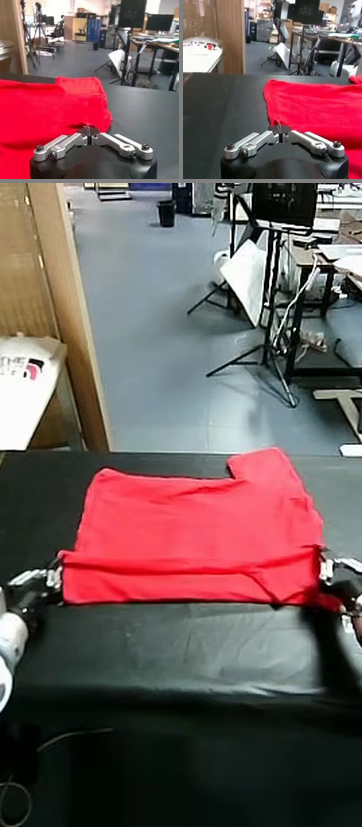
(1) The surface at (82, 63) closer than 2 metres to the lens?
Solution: No.
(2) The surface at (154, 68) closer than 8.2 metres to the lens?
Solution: Yes.
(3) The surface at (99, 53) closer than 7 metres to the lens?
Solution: Yes.
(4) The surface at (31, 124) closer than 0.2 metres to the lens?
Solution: No.
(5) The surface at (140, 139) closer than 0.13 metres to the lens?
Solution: No.
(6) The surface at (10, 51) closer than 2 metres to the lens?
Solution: Yes.
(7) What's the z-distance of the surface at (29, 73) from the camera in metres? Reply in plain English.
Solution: Estimated at 3.02 metres.
